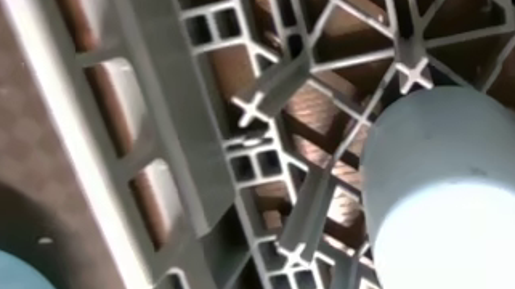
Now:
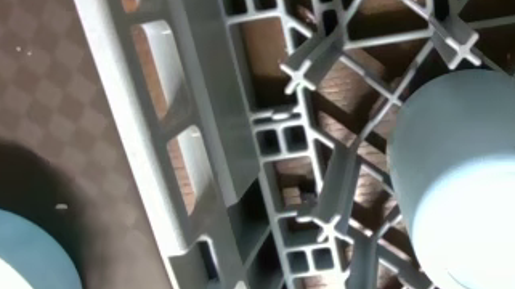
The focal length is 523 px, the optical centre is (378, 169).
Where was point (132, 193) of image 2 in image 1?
hidden
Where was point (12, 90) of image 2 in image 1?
out of view
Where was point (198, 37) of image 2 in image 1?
[161, 69]
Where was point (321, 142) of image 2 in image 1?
[295, 165]
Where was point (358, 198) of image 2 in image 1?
[339, 218]
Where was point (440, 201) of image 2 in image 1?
[402, 223]
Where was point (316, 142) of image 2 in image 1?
[290, 165]
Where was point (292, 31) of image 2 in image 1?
[259, 57]
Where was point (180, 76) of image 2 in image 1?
[142, 109]
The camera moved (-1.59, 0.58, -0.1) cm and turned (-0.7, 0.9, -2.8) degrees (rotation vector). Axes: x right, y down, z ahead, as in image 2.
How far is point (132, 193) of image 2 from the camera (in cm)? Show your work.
In image 1: hidden, so can't triangulate
Depth by eye ≈ 27.8 cm
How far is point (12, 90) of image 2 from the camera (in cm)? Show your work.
In image 1: out of view, so can't triangulate
Depth by eye ≈ 26.1 cm
